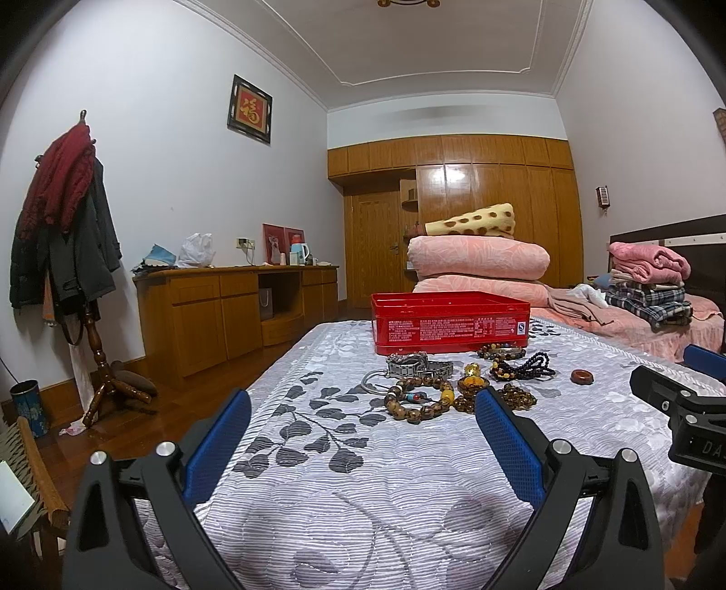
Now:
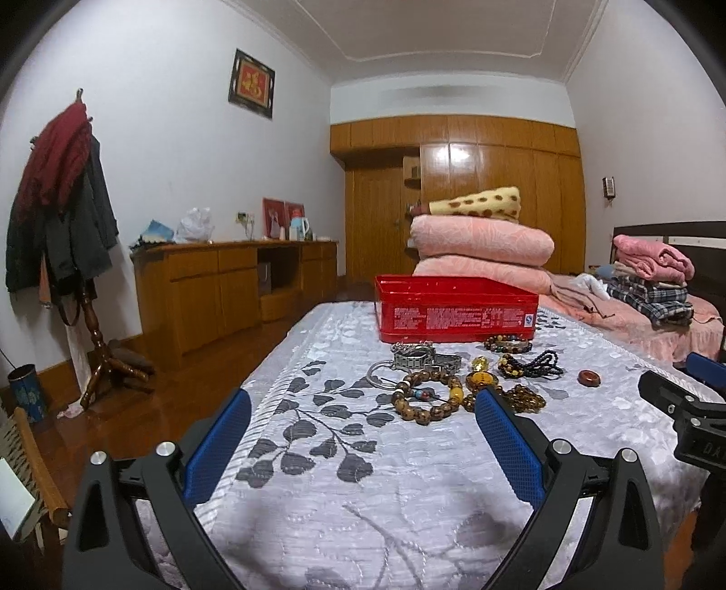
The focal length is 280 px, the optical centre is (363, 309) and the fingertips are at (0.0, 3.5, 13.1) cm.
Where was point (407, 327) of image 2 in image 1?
[401, 339]
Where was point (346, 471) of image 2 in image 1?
[338, 464]
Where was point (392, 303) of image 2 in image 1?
[386, 317]
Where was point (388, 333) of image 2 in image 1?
[383, 346]
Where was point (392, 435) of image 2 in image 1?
[384, 432]
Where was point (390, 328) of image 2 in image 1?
[385, 341]
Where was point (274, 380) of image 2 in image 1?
[273, 388]
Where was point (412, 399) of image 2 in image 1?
[405, 402]
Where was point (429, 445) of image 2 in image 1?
[419, 441]
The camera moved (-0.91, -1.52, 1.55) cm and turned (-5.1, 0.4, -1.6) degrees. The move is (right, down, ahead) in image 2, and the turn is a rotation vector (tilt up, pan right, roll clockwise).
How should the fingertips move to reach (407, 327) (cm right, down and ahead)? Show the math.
In image 1: (401, 339)
Lens distortion: small
Without the rotation = (401, 339) rotated by (5.1, -0.4, 1.6) degrees = (398, 315)
Disparity in y = 315 - 327 = -12 px
Pixels from centre = 315 - 309 = 6 px
Depth = (focal length × move down - pixels from centre × move ahead) / disparity = (280 × (-1.52) - 6 × 1.55) / (-12) = (-425.6 - 9.3) / (-12) = -434.9 / (-12) = 36.2 cm
Right of the camera = (x - centre x) × depth / focal length = (407 - 363) × 36.2 / 280 = 5.7 cm
Down from the camera = (y - centre y) × depth / focal length = (327 - 309) × 36.2 / 280 = 2.3 cm
From the fingertips = (right, down, depth) - fingertips = (5.7, 2.3, 36.2) - (0.0, 3.5, 13.1) = (5.7, -1.2, 23.1) cm
Between the fingers? no
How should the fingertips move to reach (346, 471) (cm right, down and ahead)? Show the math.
In image 1: (338, 464)
Lens distortion: too large to triangulate
Depth by eye ≈ 14.5 cm
Right of the camera ≈ -1.0 cm
Down from the camera ≈ 9.6 cm
From the fingertips = (right, down, depth) - fingertips = (-1.0, 9.6, 14.5) - (0.0, 3.5, 13.1) = (-1.0, 6.1, 1.4) cm
Between the fingers? no
